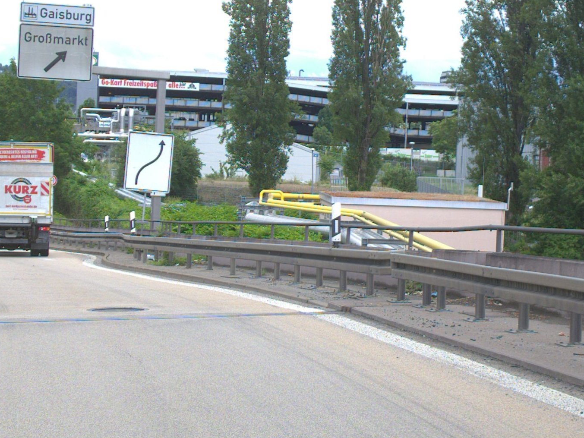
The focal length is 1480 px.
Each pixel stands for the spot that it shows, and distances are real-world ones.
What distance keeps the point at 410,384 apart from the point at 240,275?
15964 mm

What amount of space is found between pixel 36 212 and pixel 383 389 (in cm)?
3451

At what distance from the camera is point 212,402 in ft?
35.6

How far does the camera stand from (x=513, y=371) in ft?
41.1

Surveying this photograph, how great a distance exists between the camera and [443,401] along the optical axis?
1081cm

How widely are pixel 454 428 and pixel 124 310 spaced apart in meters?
10.7

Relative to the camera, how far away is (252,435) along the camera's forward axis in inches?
367

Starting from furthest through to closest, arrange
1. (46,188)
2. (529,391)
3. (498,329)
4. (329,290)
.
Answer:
(46,188) > (329,290) > (498,329) > (529,391)

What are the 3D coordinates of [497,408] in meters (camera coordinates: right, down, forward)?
(1.45, 1.33, 10.51)

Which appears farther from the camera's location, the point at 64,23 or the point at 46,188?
the point at 64,23

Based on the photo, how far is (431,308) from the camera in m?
18.2

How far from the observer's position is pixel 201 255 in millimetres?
32831

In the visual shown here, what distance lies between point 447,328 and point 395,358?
7.50 feet

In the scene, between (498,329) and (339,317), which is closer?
(498,329)

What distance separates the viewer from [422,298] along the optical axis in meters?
20.0

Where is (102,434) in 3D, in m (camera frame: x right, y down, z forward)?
(-1.20, 1.36, 9.39)

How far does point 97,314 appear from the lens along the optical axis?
18.6m

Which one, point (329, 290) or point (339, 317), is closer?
point (339, 317)

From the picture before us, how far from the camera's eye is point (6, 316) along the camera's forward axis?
18.6m

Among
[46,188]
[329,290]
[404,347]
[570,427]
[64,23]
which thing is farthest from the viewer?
[64,23]

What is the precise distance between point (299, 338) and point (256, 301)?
5535 millimetres

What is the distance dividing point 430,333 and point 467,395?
15.1 feet

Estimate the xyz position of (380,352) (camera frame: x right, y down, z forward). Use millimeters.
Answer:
(838, 1264, 14119)
